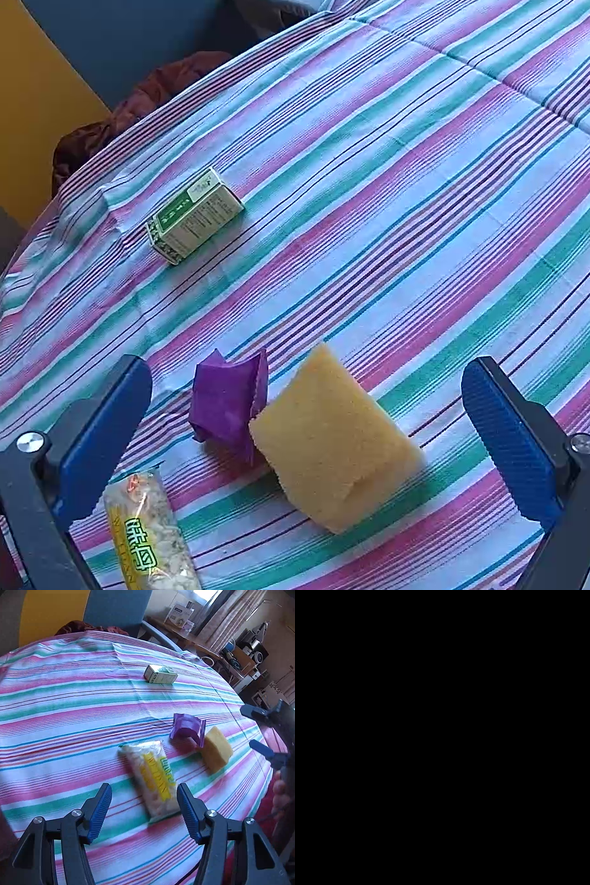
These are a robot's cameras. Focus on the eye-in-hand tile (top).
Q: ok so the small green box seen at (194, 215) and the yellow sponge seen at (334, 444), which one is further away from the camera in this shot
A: The small green box.
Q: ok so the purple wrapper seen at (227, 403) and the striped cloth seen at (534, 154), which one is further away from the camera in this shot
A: The striped cloth.
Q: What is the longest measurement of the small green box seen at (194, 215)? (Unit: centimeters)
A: 7.1 centimeters.
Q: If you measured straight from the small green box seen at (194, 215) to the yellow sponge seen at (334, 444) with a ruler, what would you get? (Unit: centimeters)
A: 19.1 centimeters.
